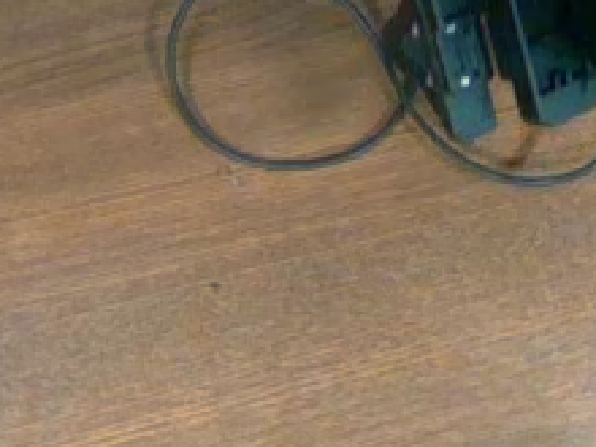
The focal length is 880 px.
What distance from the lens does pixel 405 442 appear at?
38.8cm

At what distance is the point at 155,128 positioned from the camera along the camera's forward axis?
1.405 feet

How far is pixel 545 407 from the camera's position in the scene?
39.3cm

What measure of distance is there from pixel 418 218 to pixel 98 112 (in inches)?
6.47

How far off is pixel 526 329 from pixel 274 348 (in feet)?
0.37

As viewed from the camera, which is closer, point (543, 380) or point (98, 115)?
point (543, 380)

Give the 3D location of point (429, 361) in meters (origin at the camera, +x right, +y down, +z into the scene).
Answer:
(0.058, 0.061, 0.398)

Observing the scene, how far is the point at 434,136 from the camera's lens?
0.42m

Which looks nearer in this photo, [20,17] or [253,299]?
[253,299]

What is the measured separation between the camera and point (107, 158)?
0.42 metres

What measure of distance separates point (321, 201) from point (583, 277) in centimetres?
12.5

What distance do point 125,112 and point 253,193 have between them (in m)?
0.08

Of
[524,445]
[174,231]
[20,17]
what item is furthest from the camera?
[20,17]

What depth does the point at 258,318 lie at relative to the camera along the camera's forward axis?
403 mm

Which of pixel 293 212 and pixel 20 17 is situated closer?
pixel 293 212

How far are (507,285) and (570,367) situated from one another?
4.4 cm

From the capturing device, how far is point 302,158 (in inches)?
16.71

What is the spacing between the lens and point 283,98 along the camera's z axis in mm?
433

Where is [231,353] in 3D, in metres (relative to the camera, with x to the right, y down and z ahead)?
(-0.030, 0.058, 0.399)

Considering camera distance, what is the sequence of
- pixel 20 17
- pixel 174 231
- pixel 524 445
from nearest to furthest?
1. pixel 524 445
2. pixel 174 231
3. pixel 20 17

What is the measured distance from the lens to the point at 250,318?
403mm

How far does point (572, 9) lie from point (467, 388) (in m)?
0.17

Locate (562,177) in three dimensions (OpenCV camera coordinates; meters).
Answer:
(0.125, -0.022, 0.422)
